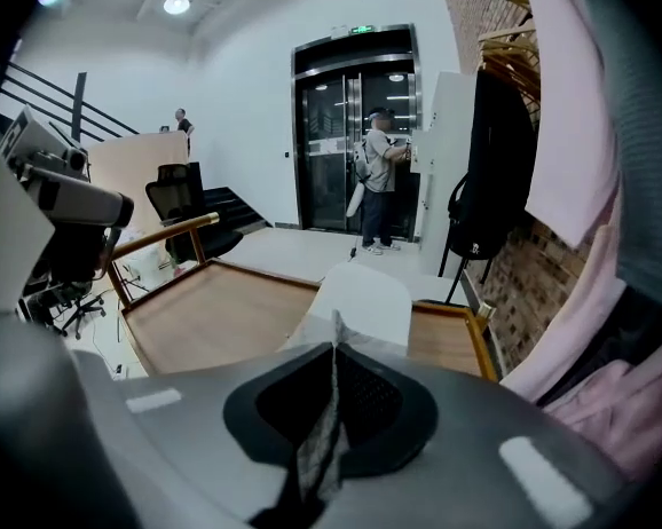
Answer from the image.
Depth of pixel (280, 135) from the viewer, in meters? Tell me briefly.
From the viewpoint of this photo, pixel (280, 135) is 2.310m away.
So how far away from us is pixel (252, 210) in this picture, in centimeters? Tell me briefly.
The camera sees pixel (252, 210) at a depth of 308.6cm.
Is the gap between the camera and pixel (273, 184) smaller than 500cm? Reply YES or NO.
YES.
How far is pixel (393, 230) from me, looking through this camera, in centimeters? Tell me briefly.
Pixel (393, 230) has a depth from the camera of 230.0cm.
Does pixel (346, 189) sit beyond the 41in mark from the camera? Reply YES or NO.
YES.
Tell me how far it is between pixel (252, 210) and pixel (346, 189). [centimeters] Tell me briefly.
The distance from pixel (252, 210) to pixel (346, 189) is 184.3cm.
